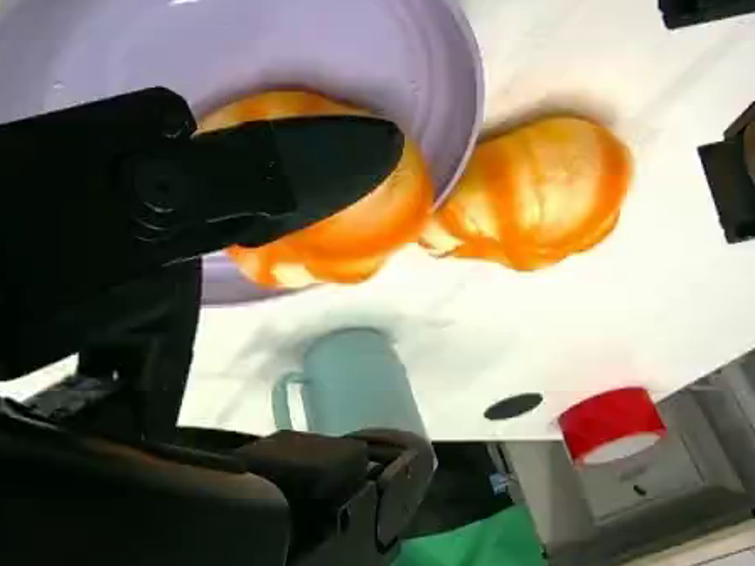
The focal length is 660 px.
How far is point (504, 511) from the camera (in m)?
1.092
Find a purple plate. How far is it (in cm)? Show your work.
Location: (221, 34)
Edges: (8, 7), (480, 77)
Size in pixels = √((480 - 8)² + (77 - 7)²) = 477 px
Real size ≈ 16.2 cm
Distance from the camera = focal length · real size / size in pixels = 660 · 16.2 / 477 = 22.4 cm
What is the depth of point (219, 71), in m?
0.247
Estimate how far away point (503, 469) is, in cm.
113.9
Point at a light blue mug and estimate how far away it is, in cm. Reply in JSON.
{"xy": [346, 396], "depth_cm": 41.7}
